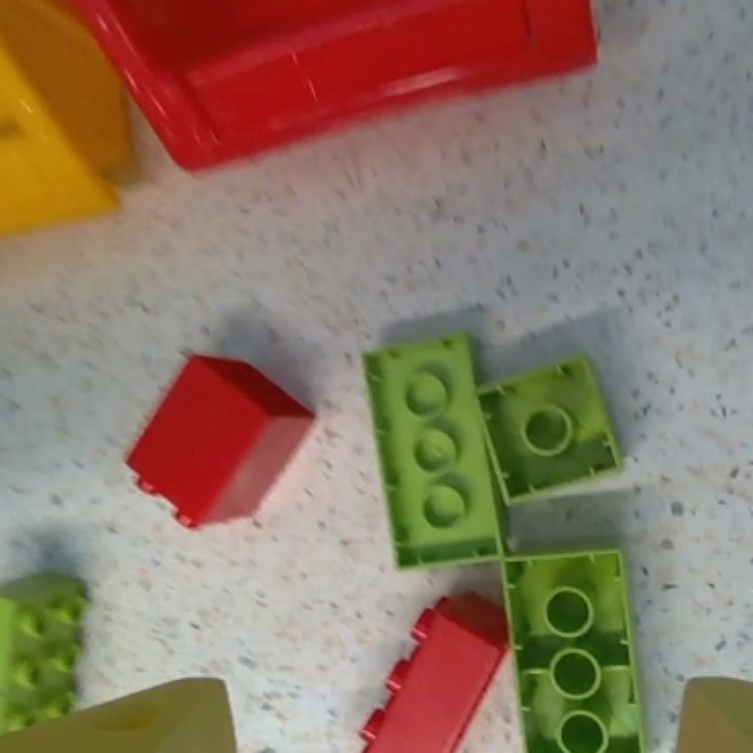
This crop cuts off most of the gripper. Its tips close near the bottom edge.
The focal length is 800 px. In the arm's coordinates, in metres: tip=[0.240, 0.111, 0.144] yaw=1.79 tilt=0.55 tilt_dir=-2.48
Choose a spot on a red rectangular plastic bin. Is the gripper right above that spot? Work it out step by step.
Red rectangular plastic bin: at (399, 47)
Going straight down, the gripper lands at: (568, 566)
Gap right in the picture ~ -0.037 m
Gap up in the picture ~ 0.132 m
Picture right, in the arm's axes = (cos(yaw), sin(yaw)) = (cos(1.79), sin(1.79)) = (-0.217, 0.976)
Picture up, in the arm's axes = (-sin(yaw), cos(yaw)) = (-0.976, -0.217)
Move = gap right * picture right + gap up * picture up = -0.037 * (-0.217, 0.976) + 0.132 * (-0.976, -0.217) = (-0.121, -0.065) m
Goal = tip + move = (0.240, 0.111) + (-0.121, -0.065) = (0.119, 0.046) m
Length of the move = sqrt((-0.121)**2 + (-0.065)**2) = 0.137 m
Lined up (within 0.02 m)? 0.137 >= 0.02, so no
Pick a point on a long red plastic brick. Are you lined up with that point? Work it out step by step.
Long red plastic brick: at (424, 719)
Going straight down, the gripper lands at: (568, 566)
Gap right in the picture ~ -0.036 m
Gap up in the picture ~ -0.039 m
Picture right, in the arm's axes = (cos(yaw), sin(yaw)) = (cos(1.79), sin(1.79)) = (-0.217, 0.976)
Picture up, in the arm's axes = (-sin(yaw), cos(yaw)) = (-0.976, -0.217)
Move = gap right * picture right + gap up * picture up = -0.036 * (-0.217, 0.976) + (-0.039) * (-0.976, -0.217) = (0.046, -0.027) m
Goal = tip + move = (0.240, 0.111) + (0.046, -0.027) = (0.286, 0.084) m
Length of the move = sqrt(0.046**2 + (-0.027)**2) = 0.053 m
Lined up (within 0.02 m)? 0.053 >= 0.02, so no
